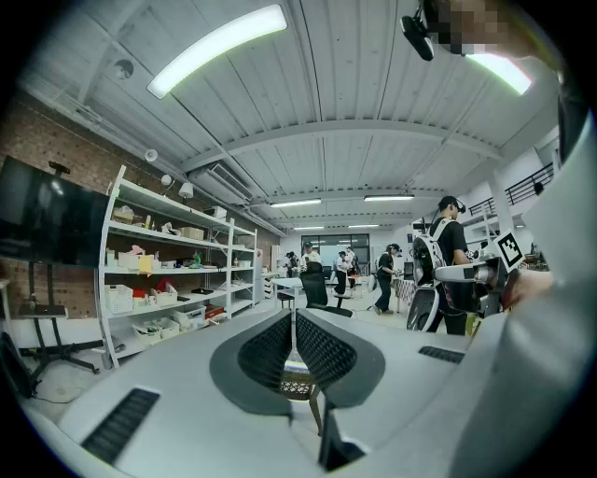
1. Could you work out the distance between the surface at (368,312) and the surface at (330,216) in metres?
approximately 3.52 m
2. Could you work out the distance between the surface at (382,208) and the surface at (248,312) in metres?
approximately 5.05 m
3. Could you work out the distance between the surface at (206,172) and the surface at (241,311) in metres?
approximately 2.95 m
